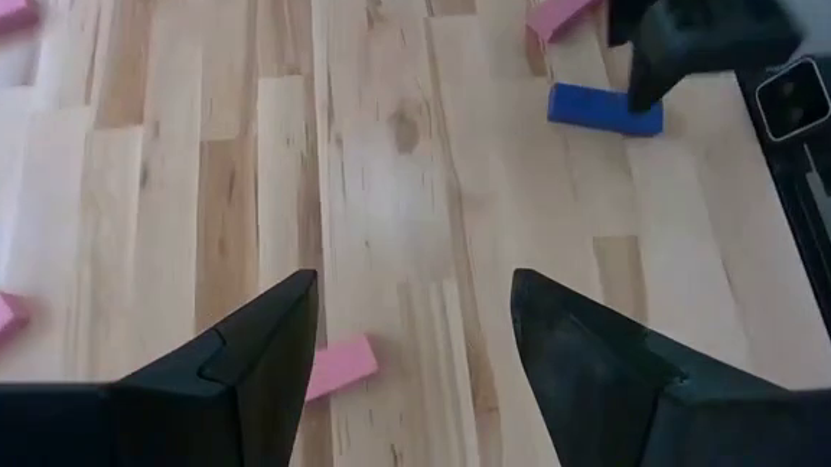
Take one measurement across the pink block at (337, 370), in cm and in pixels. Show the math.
Actual size ≈ 2.6 cm
Opposite edges: (327, 348), (345, 387)
Apparent size = √((345 - 327)² + (387 - 348)²) = 43 px
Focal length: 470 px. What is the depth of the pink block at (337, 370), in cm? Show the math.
Distance = focal length · actual size / apparent size = 470 · 2.6 / 43 = 28.4 cm
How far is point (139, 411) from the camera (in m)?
0.037
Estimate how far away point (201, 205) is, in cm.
33.1
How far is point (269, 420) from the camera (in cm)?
7.1
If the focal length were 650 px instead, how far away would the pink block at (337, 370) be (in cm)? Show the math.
Distance = focal length · actual size / apparent size = 650 · 2.6 / 43 = 39.3 cm
